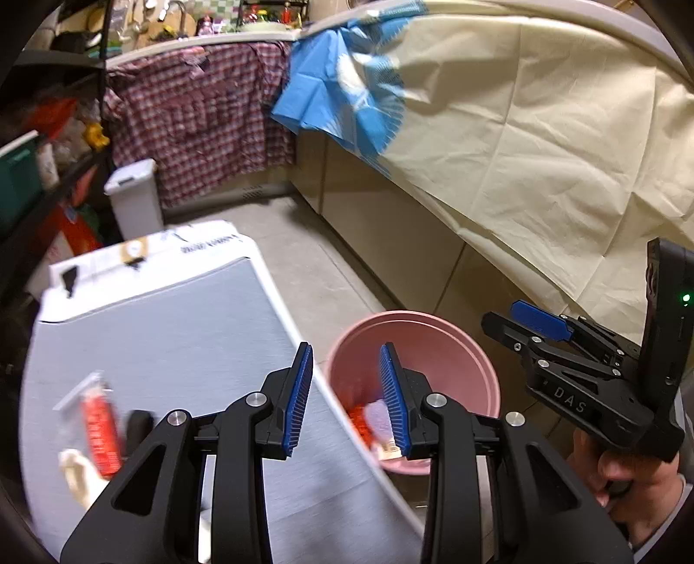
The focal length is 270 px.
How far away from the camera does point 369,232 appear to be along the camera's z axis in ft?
2.402

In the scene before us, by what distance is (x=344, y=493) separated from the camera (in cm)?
18.0

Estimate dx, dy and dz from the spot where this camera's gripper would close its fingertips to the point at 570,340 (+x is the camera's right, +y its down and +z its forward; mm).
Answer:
(176, 11, 22)

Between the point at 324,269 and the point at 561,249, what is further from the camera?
the point at 324,269

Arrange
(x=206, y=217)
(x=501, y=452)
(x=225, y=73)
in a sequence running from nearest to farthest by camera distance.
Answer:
1. (x=501, y=452)
2. (x=225, y=73)
3. (x=206, y=217)

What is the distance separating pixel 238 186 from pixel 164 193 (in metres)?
0.360

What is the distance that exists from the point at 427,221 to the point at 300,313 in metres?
0.440

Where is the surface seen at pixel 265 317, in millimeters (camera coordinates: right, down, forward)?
(-103, 44, 321)

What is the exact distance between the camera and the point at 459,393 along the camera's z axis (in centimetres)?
39.7

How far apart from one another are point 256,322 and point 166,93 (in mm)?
1022

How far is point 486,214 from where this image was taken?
33.2cm

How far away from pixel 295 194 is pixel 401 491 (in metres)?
1.308

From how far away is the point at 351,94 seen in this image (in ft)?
1.659

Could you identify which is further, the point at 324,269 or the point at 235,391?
the point at 324,269

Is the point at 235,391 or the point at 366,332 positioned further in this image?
the point at 366,332

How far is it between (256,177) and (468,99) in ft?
3.446

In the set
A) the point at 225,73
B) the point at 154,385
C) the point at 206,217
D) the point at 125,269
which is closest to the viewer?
the point at 154,385

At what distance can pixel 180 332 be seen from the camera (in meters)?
0.290

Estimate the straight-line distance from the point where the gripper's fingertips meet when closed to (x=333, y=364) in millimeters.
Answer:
226

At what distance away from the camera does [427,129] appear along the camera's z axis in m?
0.381

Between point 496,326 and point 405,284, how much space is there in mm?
489

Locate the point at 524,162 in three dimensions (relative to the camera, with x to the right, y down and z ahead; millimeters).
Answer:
(229, -155, 265)

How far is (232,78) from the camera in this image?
2.470ft

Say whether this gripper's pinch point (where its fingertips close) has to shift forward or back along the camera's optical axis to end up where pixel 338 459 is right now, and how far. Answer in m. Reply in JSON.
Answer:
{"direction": "forward", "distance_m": 0.074}

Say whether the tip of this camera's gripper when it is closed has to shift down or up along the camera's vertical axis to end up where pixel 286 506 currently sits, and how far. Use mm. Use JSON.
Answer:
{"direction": "down", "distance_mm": 162}

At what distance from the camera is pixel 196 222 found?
1.029 meters

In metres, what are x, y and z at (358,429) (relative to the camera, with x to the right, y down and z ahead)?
(0.021, 0.277, 0.451)
